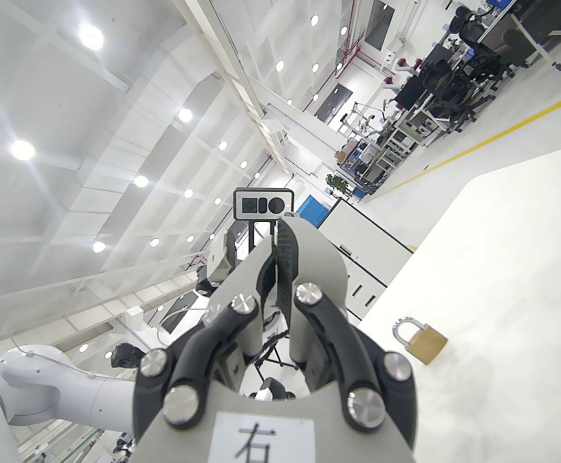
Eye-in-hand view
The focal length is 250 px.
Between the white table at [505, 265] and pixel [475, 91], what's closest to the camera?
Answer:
The white table at [505, 265]
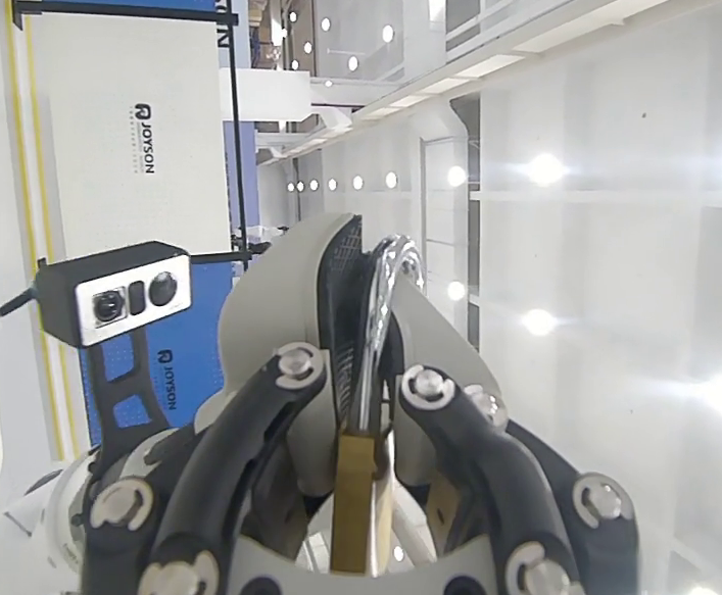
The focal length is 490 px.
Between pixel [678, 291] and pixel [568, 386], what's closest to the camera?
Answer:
Pixel [678, 291]
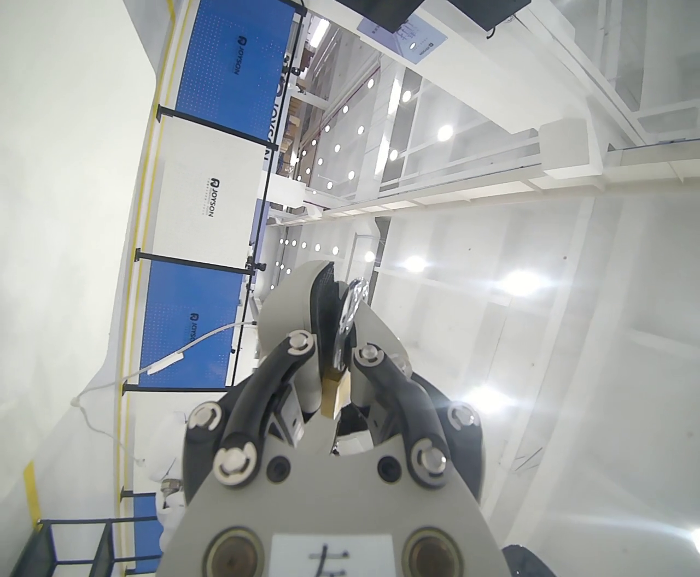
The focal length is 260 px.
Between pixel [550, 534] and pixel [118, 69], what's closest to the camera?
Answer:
Pixel [118, 69]
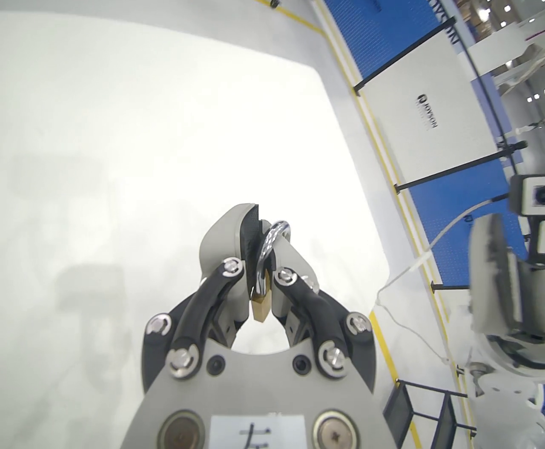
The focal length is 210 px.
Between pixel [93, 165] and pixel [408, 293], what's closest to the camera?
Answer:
Pixel [93, 165]
